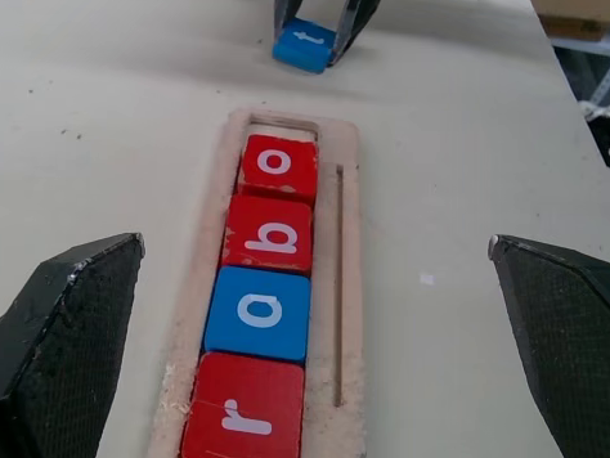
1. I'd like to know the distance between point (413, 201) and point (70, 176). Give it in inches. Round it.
6 in
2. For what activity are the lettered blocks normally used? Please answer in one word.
Spelling
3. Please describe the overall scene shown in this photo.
A pale wooden tray holding a row of red and blue blocks with white lowercase letters rests on a light-coloured surface. Beyond it, a dark gripper is near another blue block marked with a white arrow. Two black gripper fingers extend into view from the left and right edges.
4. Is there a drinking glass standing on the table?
No, there is no drinking glass on the table.
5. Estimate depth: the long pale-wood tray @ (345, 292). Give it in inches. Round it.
7 in
